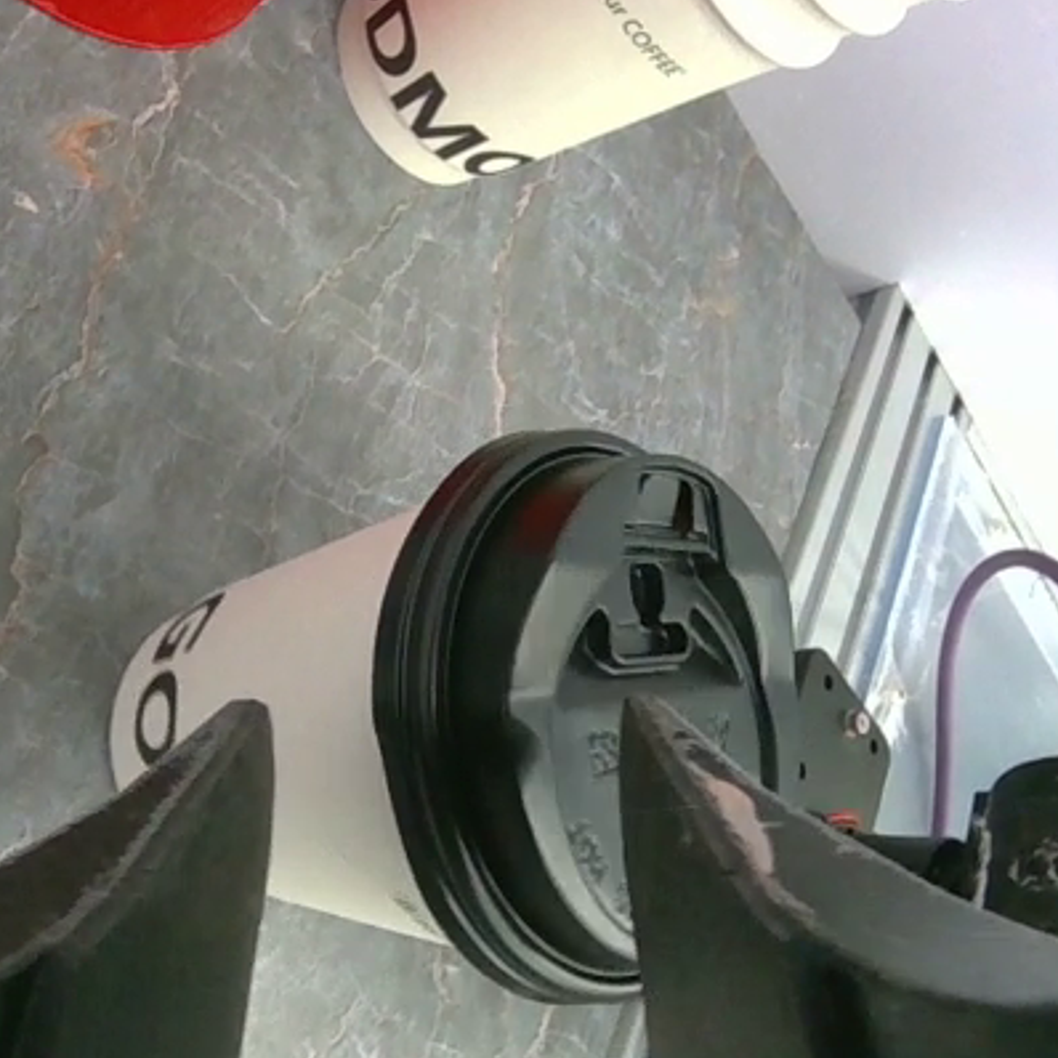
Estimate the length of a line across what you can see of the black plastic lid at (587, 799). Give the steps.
Actual span ≈ 8.1 cm
Edge pixels: (587, 434), (587, 998)
Apparent span = 998 - 434 = 564 px
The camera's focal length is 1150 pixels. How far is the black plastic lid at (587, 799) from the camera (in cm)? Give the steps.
Depth = focal length * actual span / apparent span = 1150 * 8.1 / 564 = 16.5 cm
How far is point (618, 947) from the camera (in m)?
0.158
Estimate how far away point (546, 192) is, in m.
0.367
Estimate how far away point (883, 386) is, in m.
0.518
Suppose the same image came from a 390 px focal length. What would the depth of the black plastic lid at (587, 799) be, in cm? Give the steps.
Depth = focal length * actual span / apparent span = 390 * 8.1 / 564 = 5.6 cm
